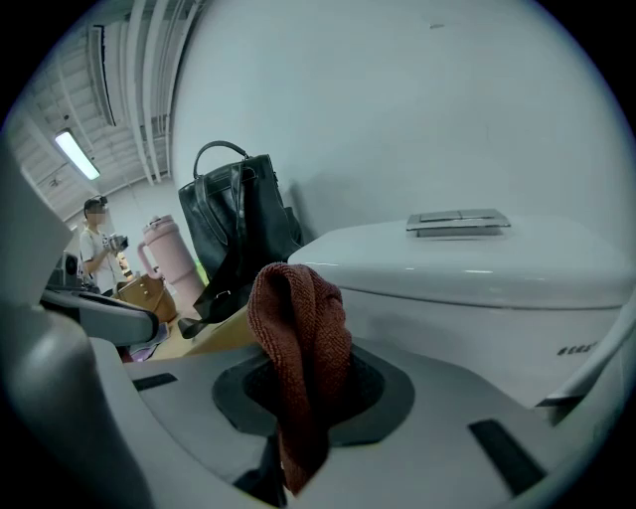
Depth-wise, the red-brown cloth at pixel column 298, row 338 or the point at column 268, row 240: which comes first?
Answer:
the red-brown cloth at pixel column 298, row 338
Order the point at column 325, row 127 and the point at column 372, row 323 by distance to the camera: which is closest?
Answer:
the point at column 372, row 323
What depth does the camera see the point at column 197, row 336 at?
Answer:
8.1 in
